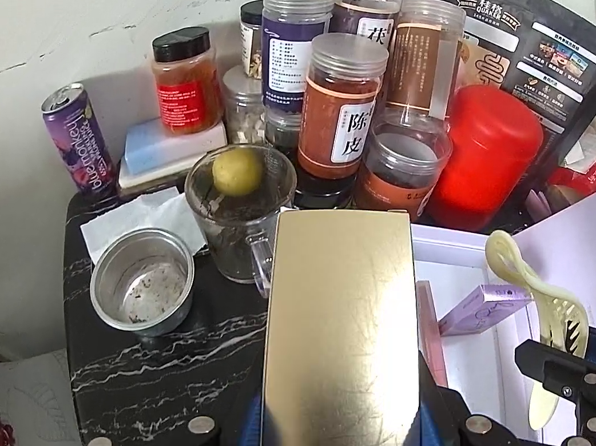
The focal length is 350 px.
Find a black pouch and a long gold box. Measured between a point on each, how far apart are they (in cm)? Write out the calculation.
Black pouch: at (537, 45), depth ≈ 28.5 cm
Long gold box: at (340, 365), depth ≈ 9.6 cm
Offset in the image plane ≈ 35.2 cm
Depth offset = 28.5 - 9.6 = 18.9 cm
Straight-line distance = sqrt(offset in the image plane^2 + depth offset^2) = sqrt(35.2^2 + 18.9^2) = 40.0 cm
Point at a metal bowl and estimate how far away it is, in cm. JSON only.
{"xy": [143, 280], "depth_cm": 31.2}
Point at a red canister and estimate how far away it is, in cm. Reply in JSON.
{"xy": [492, 160], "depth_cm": 30.2}
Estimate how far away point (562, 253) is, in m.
0.273
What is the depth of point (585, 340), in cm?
13.0
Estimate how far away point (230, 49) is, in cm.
32.7
